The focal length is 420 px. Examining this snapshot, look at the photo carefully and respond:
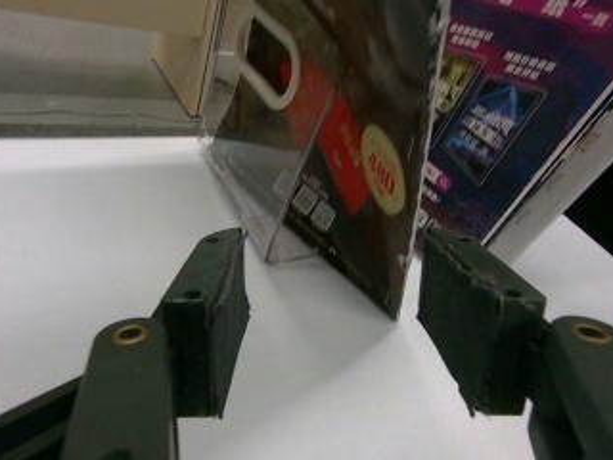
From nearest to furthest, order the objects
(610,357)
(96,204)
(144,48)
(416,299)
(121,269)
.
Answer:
(610,357) → (121,269) → (96,204) → (416,299) → (144,48)

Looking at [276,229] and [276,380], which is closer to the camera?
[276,380]

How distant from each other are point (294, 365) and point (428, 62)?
0.549 ft

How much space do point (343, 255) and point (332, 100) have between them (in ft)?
0.354

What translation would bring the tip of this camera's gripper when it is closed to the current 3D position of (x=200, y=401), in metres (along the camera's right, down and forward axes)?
(-0.028, 0.024, -0.037)

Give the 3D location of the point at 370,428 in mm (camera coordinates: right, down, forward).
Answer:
(34, 105, 220)

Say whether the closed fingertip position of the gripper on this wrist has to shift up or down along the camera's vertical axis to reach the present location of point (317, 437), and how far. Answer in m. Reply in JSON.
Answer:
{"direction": "down", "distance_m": 0.096}

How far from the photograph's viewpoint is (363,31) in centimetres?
19.2

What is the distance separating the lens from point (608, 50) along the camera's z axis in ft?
0.751

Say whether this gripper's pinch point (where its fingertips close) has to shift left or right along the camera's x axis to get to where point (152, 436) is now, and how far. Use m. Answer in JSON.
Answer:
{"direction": "left", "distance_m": 0.026}

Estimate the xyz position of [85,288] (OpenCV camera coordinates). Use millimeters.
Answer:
(-121, 32, 225)

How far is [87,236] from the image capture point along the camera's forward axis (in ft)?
0.826

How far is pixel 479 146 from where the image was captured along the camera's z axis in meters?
0.291

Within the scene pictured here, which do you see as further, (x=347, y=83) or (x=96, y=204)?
(x=96, y=204)

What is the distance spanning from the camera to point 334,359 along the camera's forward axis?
9.64 inches

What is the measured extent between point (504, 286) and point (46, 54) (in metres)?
2.132

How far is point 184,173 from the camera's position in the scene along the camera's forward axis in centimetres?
33.1

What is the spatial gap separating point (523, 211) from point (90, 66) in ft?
6.352

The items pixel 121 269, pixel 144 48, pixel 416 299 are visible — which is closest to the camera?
pixel 121 269

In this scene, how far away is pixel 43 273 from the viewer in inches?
8.81

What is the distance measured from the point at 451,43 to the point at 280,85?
0.134 m

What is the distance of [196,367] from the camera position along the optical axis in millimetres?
74

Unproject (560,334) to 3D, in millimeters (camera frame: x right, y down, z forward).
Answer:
(41, 17, 68)

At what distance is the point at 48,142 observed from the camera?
30.5cm

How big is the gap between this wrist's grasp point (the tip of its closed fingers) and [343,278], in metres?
0.187

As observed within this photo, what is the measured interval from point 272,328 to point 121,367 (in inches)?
7.48

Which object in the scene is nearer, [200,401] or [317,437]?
[200,401]
